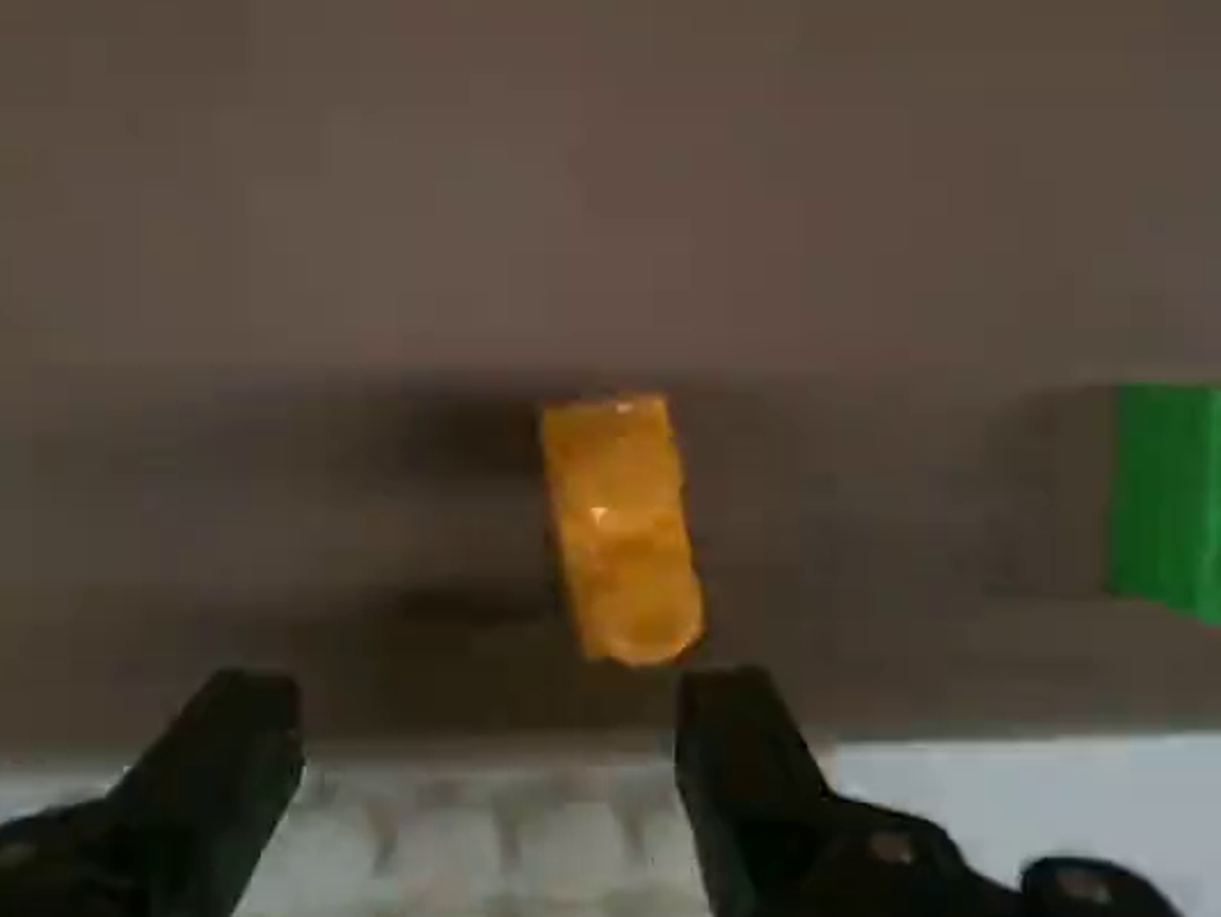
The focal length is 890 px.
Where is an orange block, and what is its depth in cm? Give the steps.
Position in the image: (620, 522)
Endpoints: (602, 398), (644, 667)
Apparent size = √((644 - 602)² + (667 - 398)²) = 272 px
Physical size ≈ 6.5 cm
Depth = focal length × physical size / apparent size = 890 × 6.5 / 272 = 21.3 cm
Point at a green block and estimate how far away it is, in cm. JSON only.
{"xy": [1192, 497], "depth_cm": 23.7}
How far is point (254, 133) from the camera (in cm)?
23.9
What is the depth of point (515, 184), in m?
0.246
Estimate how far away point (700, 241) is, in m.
0.251
